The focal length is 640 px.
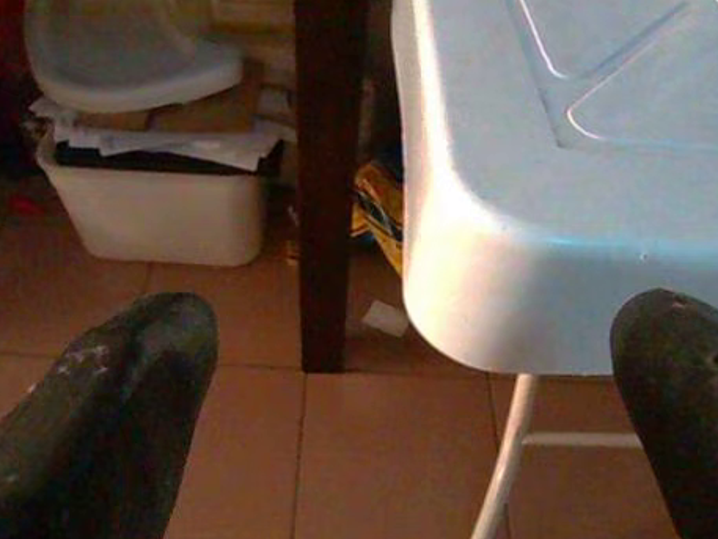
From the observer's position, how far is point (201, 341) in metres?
0.094

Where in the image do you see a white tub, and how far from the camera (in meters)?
(153, 198), 0.889 meters

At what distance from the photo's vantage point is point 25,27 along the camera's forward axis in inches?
35.61

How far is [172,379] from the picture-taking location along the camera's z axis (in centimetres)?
8.1

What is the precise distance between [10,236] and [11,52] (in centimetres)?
27.8

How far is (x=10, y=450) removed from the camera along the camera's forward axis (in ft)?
0.201

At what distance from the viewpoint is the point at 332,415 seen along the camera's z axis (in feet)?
2.816

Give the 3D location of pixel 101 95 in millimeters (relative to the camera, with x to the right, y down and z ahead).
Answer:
(-343, -232, 860)

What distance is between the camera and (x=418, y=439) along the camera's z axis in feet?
2.769

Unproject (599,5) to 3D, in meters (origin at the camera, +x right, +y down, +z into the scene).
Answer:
(0.078, -0.086, 0.207)

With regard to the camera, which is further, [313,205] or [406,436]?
[406,436]

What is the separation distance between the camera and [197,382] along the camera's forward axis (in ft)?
0.299

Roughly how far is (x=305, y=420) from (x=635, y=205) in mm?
763

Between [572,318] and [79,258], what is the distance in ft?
3.227

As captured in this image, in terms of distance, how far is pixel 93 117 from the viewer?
863mm

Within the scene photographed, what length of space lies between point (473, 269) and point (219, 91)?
835 mm

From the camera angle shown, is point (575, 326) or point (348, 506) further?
point (348, 506)

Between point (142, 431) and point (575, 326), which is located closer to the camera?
point (142, 431)
